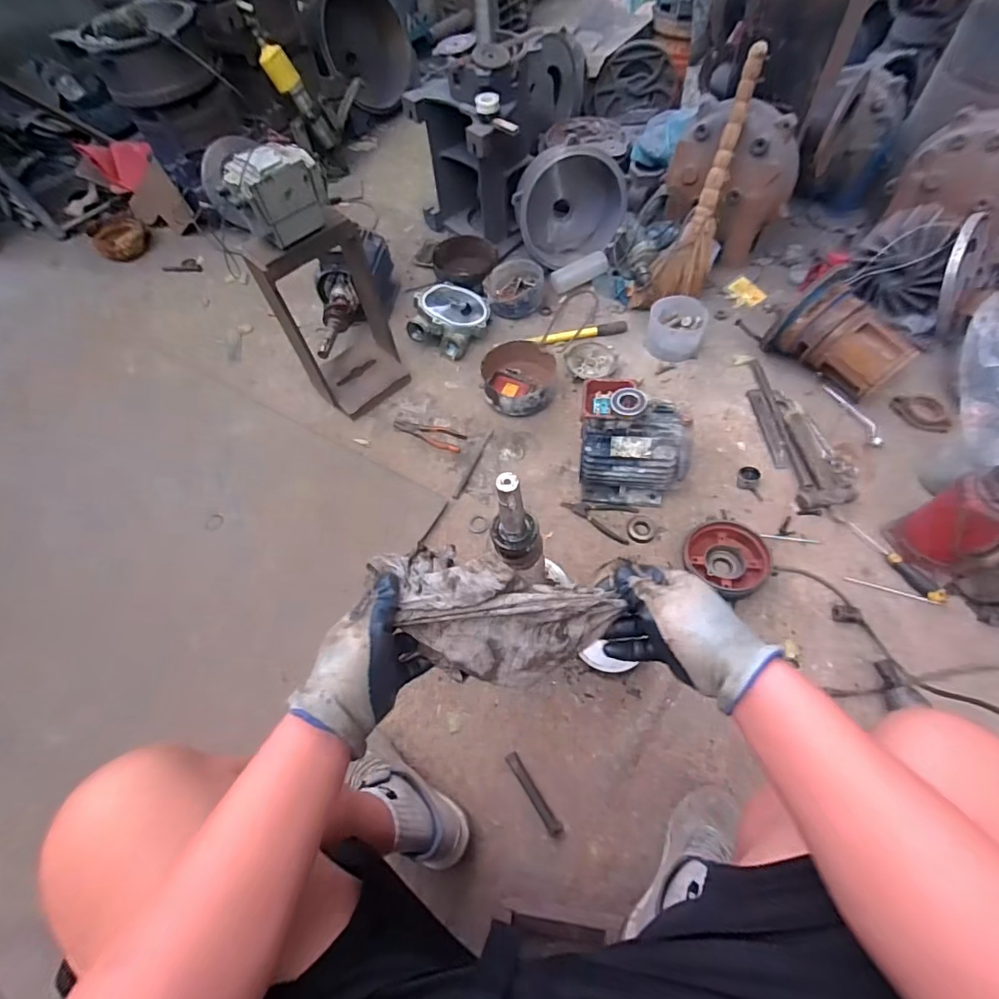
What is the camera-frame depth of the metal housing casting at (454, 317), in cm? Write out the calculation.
Edges: (414, 296), (485, 331)
Actual size across the line of sight ≈ 22.0 cm
Size in pixels = sqrt((485 - 414)^2 + (331 - 296)^2) = 79 px
Focal length ≈ 510 px
Distance from the camera = focal length * actual size / size in pixels = 510 * 22.0 / 79 = 142.0 cm
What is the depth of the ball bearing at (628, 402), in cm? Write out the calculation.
Edges: (609, 402), (647, 402)
Actual size across the line of sight ≈ 7.2 cm
Size in pixels = 647 - 609 = 38 px
Distance from the camera = focal length * actual size / size in pixels = 510 * 7.2 / 38 = 96.6 cm
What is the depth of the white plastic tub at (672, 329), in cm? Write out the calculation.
Edges: (676, 295), (676, 363)
Actual size across the line of sight ≈ 17.9 cm
Size in pixels = 363 - 295 = 68 px
Distance from the camera = focal length * actual size / size in pixels = 510 * 17.9 / 68 = 134.2 cm
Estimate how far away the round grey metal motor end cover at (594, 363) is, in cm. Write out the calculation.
Edges: (563, 360), (618, 360)
Actual size across the line of sight ≈ 14.5 cm
Size in pixels = 618 - 563 = 55 px
Distance from the camera = focal length * actual size / size in pixels = 510 * 14.5 / 55 = 134.5 cm
